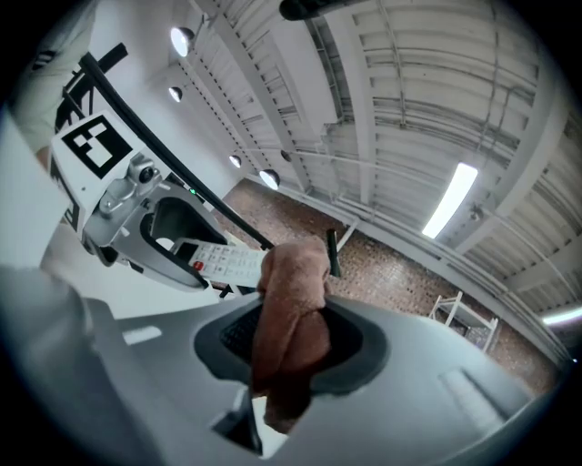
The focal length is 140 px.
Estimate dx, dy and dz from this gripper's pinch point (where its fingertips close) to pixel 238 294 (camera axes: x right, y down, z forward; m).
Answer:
(-0.249, 0.268, 0.486)

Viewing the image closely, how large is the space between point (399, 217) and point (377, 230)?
0.527 m

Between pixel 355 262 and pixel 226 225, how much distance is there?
4448 millimetres

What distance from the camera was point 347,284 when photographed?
2.326 m

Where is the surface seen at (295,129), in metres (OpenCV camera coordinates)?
(0.057, -2.051, 2.536)

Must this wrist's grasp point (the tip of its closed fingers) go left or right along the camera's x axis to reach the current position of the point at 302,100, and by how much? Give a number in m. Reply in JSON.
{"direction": "right", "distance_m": 0.147}

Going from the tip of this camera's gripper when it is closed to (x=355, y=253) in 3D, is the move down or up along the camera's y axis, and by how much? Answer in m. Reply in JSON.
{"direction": "down", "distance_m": 0.471}

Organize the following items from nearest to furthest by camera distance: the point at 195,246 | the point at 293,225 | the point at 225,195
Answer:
the point at 195,246, the point at 293,225, the point at 225,195

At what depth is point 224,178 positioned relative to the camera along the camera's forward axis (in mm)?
5532

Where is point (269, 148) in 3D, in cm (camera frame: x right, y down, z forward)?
(-69.9, -241.1, 386.3)

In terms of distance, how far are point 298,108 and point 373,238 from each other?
2714 millimetres

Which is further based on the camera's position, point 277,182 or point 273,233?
point 273,233

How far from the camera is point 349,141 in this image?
6.317 ft

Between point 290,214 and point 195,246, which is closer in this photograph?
point 195,246

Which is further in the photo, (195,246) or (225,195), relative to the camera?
(225,195)

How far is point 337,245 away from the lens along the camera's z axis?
8.692ft

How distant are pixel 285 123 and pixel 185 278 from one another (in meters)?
3.335

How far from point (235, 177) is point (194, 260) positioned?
261.88 inches

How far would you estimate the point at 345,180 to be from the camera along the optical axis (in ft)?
8.977

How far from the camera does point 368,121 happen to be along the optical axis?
129.3 centimetres

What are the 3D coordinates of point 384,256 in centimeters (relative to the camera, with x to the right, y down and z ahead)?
(174.8, 55.3, 230.2)

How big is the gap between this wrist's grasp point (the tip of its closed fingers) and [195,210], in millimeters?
138

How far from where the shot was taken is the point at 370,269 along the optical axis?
7.517 feet

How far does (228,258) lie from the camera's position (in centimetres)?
14.8

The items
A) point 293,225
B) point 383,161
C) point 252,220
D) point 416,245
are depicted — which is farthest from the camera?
point 252,220

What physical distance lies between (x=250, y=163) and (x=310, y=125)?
4.871m

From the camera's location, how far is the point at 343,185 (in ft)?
9.480
